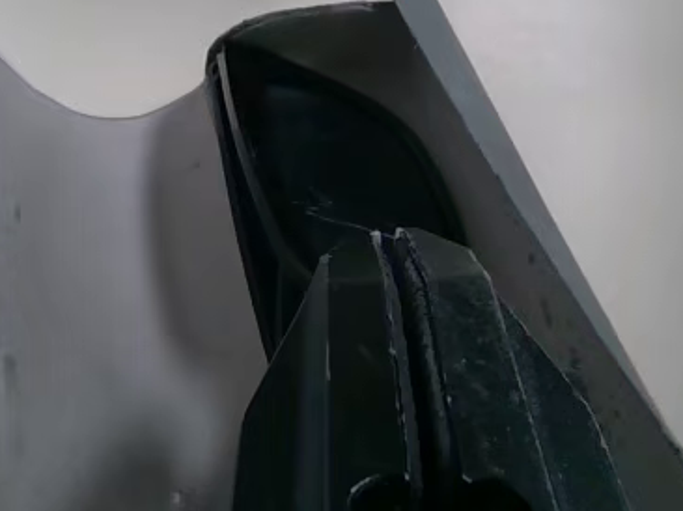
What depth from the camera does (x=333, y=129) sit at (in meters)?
0.135

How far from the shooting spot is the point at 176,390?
127mm

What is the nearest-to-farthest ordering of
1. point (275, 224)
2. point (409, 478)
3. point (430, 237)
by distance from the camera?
point (409, 478) < point (430, 237) < point (275, 224)

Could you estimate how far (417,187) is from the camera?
0.431 ft

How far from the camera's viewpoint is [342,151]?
0.436 feet

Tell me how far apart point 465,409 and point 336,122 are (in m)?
0.083

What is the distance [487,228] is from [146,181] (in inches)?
2.71

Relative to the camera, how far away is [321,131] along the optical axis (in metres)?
0.135

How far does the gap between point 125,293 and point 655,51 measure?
148mm

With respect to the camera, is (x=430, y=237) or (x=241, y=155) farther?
(x=241, y=155)

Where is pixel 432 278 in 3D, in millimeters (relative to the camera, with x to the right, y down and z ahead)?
(9, 2, 76)

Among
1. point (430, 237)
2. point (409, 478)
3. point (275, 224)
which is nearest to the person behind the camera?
point (409, 478)

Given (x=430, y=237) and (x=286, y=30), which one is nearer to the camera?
(x=430, y=237)

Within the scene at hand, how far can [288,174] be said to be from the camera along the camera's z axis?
12.9cm

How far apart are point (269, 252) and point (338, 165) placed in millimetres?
22

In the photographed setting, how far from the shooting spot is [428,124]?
0.454 feet

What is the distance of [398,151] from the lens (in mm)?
134

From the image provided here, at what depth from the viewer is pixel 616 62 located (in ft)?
0.617

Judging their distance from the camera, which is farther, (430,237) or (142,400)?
(142,400)

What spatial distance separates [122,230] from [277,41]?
48 millimetres

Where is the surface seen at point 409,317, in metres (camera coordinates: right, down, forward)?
(0.007, 0.006, 0.072)

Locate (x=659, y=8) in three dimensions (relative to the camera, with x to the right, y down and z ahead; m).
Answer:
(0.087, -0.068, 0.198)
